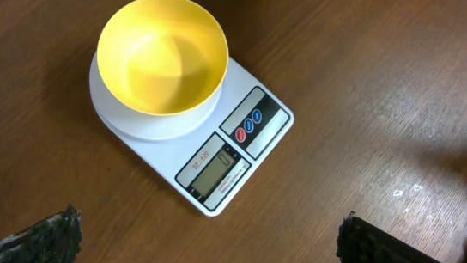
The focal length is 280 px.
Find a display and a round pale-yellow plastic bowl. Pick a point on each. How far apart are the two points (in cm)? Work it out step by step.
Display: pixel (222, 162), depth: about 30.6 cm
Round pale-yellow plastic bowl: pixel (163, 50), depth: about 30.0 cm
Difference in the image plane: about 13.6 cm
Depth difference = 30.6 - 30.0 = 0.6 cm
Straight-line distance = sqrt(difference in the image plane^2 + depth difference^2) = sqrt(13.6^2 + 0.6^2) = 13.6 cm
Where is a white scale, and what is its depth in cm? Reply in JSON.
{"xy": [205, 147], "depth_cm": 30.4}
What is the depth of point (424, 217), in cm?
32.9
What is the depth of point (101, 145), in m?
0.319
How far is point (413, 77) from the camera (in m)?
0.365
